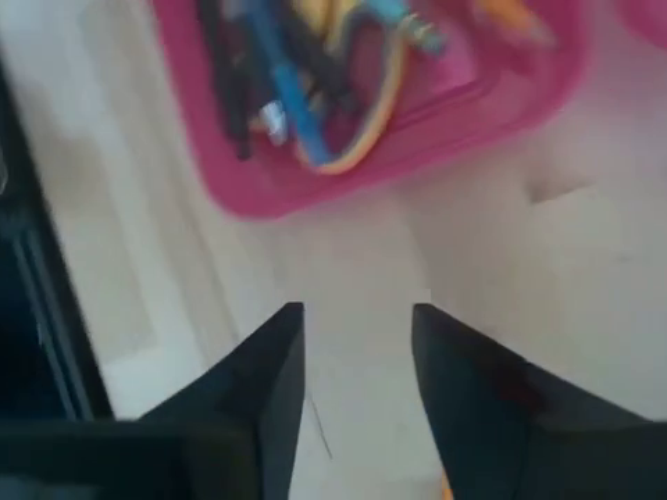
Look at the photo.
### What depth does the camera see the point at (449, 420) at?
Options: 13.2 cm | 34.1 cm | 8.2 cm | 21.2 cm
8.2 cm

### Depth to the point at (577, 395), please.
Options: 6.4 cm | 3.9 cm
6.4 cm

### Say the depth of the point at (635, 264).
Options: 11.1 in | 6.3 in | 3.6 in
6.3 in

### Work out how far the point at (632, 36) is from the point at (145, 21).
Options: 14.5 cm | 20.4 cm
20.4 cm

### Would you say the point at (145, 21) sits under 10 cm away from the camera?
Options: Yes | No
No

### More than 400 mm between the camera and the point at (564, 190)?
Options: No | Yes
No

